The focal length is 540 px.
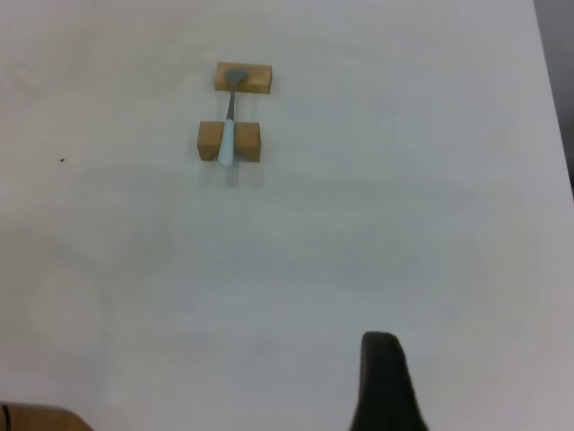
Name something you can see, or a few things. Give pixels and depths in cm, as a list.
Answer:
- spoon (229, 123): 53.7 cm
- blocks (247, 139): 53.1 cm

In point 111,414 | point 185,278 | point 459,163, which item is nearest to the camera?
point 111,414

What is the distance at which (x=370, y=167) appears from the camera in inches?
21.66

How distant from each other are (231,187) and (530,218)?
0.29 m

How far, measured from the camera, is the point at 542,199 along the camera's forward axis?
0.54 meters

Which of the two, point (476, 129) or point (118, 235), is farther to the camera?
point (476, 129)

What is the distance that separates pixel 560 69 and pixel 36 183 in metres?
0.74

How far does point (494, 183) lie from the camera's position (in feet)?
1.78

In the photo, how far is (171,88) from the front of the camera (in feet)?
1.95

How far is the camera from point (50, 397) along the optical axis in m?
0.44

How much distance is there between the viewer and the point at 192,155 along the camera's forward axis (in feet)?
1.82

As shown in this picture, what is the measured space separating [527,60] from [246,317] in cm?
43.3

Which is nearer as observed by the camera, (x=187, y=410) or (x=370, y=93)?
(x=187, y=410)

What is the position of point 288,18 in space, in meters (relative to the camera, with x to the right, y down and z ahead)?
(0.007, -0.239, 0.647)

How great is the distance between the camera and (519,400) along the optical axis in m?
0.45

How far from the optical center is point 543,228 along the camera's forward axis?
0.52 m

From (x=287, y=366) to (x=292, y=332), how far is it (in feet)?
0.10

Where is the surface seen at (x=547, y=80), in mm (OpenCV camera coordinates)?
(293, -155, 609)
